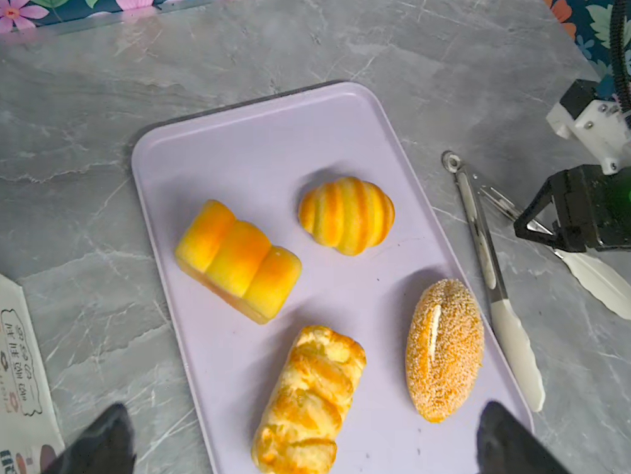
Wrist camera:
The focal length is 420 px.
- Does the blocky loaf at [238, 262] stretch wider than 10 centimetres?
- No.
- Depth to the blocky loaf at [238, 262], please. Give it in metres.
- 0.314 metres.
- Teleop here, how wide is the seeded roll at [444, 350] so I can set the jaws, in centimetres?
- 6.4 centimetres.
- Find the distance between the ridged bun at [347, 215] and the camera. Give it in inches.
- 15.1 inches.
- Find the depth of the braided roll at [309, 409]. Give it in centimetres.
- 31.1 centimetres.
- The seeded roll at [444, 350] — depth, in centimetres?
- 34.9 centimetres.
